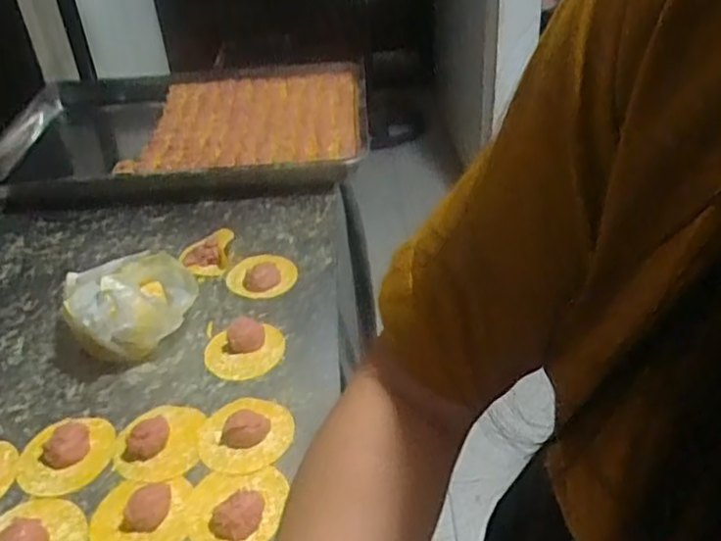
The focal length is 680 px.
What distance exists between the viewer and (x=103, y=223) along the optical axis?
0.932 meters

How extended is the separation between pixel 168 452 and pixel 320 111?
673 mm

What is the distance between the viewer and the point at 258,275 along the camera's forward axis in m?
0.798

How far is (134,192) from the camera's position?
97.5cm

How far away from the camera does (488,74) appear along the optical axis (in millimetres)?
1792

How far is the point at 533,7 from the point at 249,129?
103.9 cm

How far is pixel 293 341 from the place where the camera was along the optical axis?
0.713 m

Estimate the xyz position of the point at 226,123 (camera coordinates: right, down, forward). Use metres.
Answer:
(-0.214, -0.234, 1.090)

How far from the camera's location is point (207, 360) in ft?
2.276

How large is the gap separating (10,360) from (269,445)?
315 mm

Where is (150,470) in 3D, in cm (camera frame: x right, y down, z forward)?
(-18.3, 17.4, 59.3)

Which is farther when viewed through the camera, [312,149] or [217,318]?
[312,149]

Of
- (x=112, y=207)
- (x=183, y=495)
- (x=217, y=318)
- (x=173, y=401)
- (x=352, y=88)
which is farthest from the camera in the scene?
(x=352, y=88)

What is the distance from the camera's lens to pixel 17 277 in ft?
2.762

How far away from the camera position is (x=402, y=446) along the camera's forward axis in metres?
0.309

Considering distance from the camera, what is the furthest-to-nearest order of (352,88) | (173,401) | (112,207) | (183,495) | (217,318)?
(352,88) → (112,207) → (217,318) → (173,401) → (183,495)

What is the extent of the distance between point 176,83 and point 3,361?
24.63 inches

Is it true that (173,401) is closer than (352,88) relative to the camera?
Yes

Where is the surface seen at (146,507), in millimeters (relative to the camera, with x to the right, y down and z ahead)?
(-171, 189, 546)

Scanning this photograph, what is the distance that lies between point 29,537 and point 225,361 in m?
0.234

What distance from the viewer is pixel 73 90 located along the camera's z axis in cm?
118.0

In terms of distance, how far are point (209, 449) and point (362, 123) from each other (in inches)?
22.24

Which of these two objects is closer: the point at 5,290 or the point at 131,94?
the point at 5,290
